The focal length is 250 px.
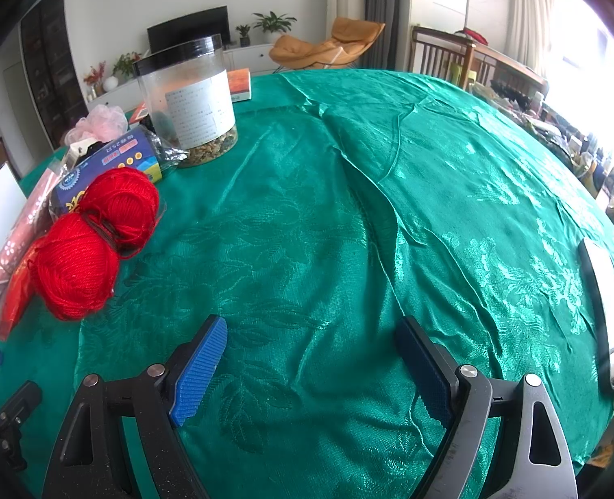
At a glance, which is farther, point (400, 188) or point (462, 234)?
point (400, 188)

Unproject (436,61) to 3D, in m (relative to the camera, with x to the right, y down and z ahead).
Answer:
(1.044, -1.532, 1.411)

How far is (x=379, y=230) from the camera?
14.9cm

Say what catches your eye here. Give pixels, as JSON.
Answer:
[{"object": "dark band", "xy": [103, 231]}]

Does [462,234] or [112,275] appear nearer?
[112,275]

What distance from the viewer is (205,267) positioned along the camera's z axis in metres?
0.138

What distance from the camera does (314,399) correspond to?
0.094 meters

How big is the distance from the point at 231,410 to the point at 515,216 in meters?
0.249

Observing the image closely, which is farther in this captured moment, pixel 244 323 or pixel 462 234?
pixel 462 234

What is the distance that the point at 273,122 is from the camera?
257 millimetres

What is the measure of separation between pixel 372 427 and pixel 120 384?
0.327ft

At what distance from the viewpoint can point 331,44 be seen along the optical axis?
1.246 m

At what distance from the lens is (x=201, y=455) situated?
0.248ft

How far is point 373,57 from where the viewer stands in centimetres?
183.4

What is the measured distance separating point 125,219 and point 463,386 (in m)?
0.185

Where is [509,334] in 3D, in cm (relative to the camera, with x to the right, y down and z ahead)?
(11.4, 4.8, 10.1)

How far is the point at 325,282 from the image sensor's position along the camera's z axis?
0.131 meters

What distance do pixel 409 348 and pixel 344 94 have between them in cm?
36.1
